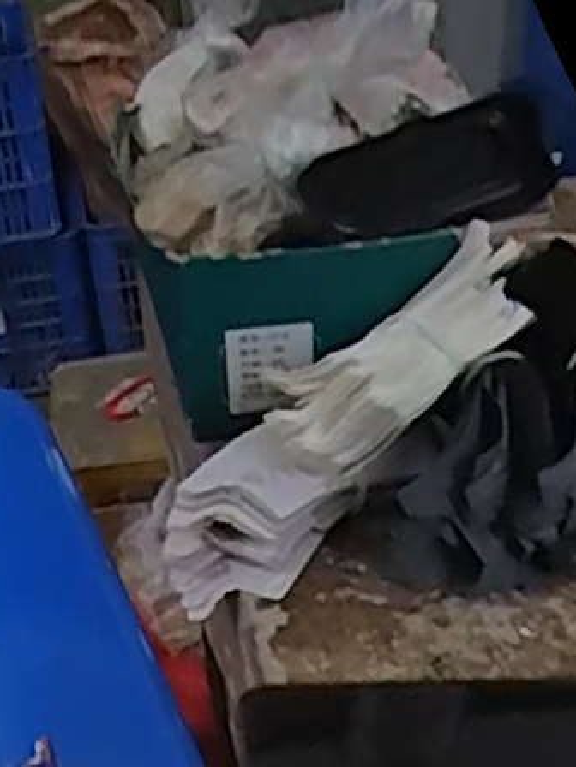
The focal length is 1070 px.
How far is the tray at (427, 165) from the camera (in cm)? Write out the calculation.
Edge pixels: (308, 218), (546, 141)
Real size ≈ 11.5 cm
Apparent size = √((546 − 308)² + (218 − 141)²) = 250 px
Distance from the camera = focal length × real size / apparent size = 1070 × 11.5 / 250 = 49.2 cm
